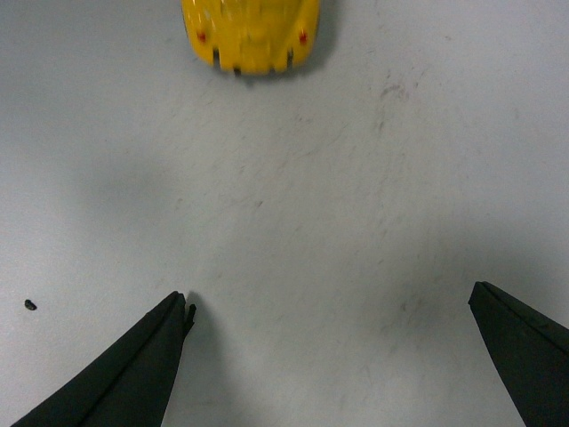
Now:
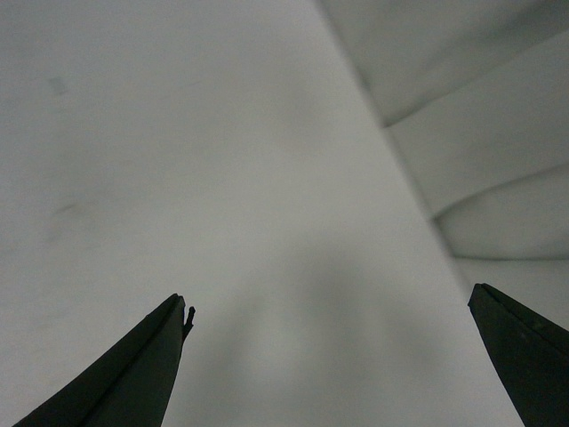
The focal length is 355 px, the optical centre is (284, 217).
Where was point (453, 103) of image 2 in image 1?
out of view
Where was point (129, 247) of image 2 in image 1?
[426, 135]
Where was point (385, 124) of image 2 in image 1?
out of view
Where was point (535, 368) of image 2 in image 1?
on the gripper
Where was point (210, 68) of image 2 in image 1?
out of view
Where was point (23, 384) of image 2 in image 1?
[326, 294]
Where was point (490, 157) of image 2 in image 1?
out of view
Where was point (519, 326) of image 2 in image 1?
on the gripper
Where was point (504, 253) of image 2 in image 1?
out of view
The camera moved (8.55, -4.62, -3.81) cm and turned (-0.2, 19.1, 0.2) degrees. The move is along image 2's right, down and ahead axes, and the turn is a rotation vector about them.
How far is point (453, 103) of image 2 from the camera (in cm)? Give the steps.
In image 1: out of view, so can't triangulate
Depth by eye: about 24.4 cm
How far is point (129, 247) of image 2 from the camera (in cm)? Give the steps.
In image 1: (426, 135)
Lens distortion: small
With the camera's turn undone = (426, 135) rotated by (0.2, -19.1, -0.2) degrees = (301, 139)
Parallax in x = 301 - 129 = 172 px
Pixels from centre = 301 - 284 = 17 px
Depth = (focal length * move right - pixels from centre * move ahead) / parallax = (355 * 8.55 - 17 * (-3.81)) / 172 = (3035.25 - (-64.77)) / 172 = 3100.02 / 172 = 18.0 cm
